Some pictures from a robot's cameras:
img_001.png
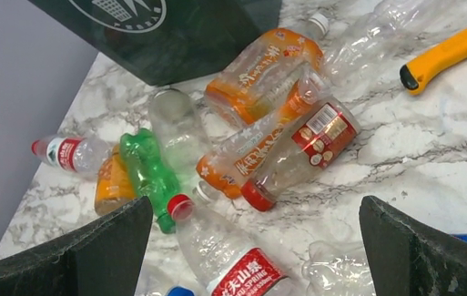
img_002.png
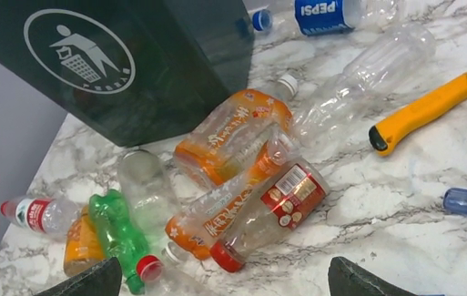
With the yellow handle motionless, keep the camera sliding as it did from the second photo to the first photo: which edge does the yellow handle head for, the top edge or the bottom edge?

the top edge

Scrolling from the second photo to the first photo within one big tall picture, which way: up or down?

down

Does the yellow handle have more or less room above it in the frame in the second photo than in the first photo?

more

